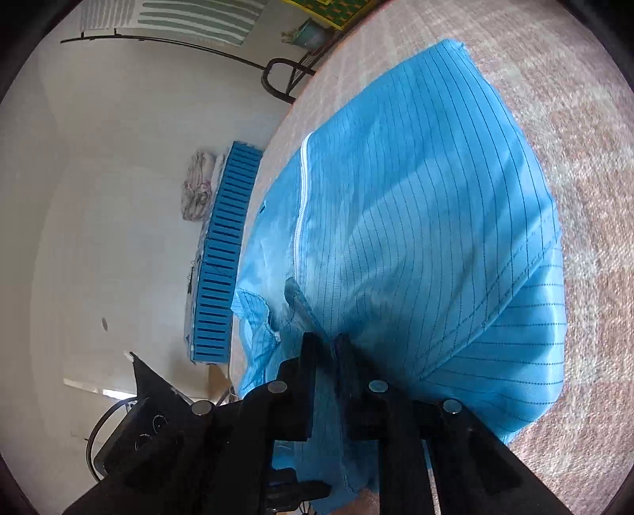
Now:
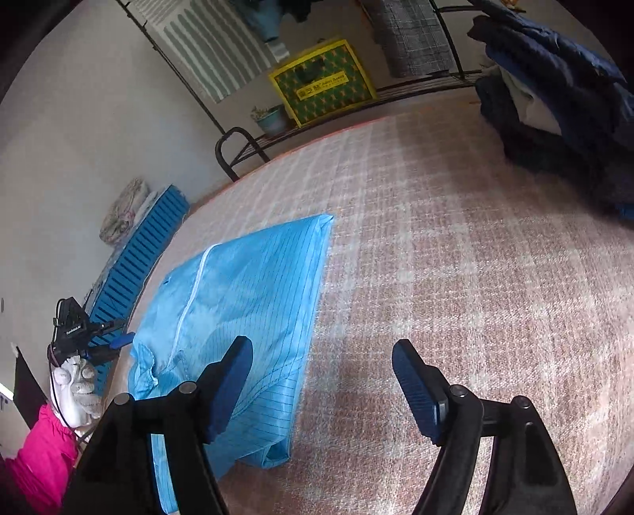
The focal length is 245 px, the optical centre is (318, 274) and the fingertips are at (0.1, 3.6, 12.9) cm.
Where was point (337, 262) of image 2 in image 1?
[501, 90]
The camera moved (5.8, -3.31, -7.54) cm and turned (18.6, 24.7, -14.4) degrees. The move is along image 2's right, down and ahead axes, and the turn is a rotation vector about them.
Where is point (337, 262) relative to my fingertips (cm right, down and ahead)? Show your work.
Same point in image 1: (501, 90)
Lens distortion: too large to triangulate
Depth by eye: about 21.0 cm
Right of the camera = (x - centre x) * depth / focal length = (337 - 318) * 21.0 / 245 = 1.6 cm
Down from the camera = (y - centre y) * depth / focal length = (262 - 274) * 21.0 / 245 = -1.0 cm
Offset = (right, down, depth) - fingertips = (1.6, -1.0, 21.0) - (0.1, 3.6, 12.9) = (1.5, -4.6, 8.1) cm
Between the fingers? no
